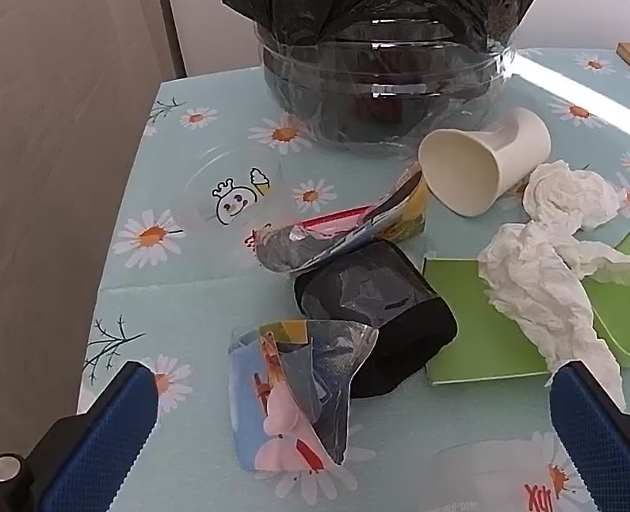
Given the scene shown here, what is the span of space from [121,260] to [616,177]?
1.387 ft

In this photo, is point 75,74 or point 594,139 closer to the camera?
point 594,139

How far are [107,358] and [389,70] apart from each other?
0.911 ft

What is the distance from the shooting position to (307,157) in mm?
419

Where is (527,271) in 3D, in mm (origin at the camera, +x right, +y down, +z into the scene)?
(110, 9, 238)

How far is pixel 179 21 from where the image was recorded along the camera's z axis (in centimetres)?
132.3

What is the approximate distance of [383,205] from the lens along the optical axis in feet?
0.879

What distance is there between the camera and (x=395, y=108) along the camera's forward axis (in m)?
0.361

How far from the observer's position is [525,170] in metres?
0.335

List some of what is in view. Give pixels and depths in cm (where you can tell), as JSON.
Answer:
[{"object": "foil wrapper", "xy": [345, 231]}, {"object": "colourful snack wrapper", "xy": [293, 400]}, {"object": "black wrapper roll", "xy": [379, 314], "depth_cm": 25.1}, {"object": "tipped white paper cup", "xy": [483, 162], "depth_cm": 31.5}]

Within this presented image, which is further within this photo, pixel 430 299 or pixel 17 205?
pixel 17 205

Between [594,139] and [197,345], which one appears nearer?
[197,345]

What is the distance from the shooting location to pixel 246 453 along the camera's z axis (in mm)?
244

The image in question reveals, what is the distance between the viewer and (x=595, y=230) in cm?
33.4

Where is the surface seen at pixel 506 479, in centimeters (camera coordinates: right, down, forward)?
(7.8, 9.4, 17.7)

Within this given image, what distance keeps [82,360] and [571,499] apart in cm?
65.9

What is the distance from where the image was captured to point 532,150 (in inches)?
13.12

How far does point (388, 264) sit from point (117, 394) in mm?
194
